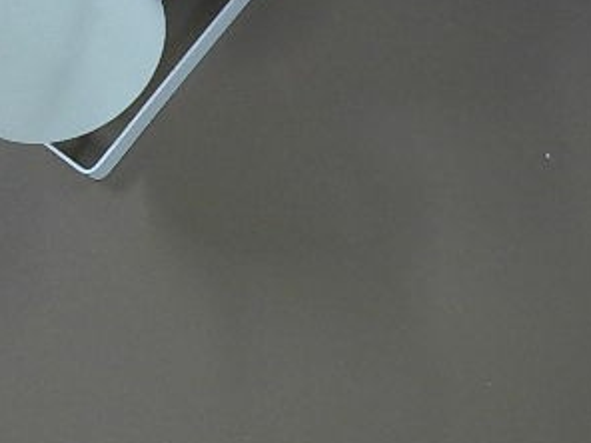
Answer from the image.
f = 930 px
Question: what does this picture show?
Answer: a mostly bare dark grey-brown surface, with part of a pale blue round shape and a light-coloured angular frame in the top left corner.

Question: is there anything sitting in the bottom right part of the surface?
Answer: no, just bare surface with maybe a tiny speck

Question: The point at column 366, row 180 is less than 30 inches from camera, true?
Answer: Yep.

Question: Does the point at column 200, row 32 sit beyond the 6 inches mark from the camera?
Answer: Yep.

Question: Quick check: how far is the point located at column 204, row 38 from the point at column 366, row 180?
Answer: 3.6 inches.

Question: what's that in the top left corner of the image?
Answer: it's a pale, smooth, rounded thing that's partly cut off, with a thin light-coloured edge or frame beside it.

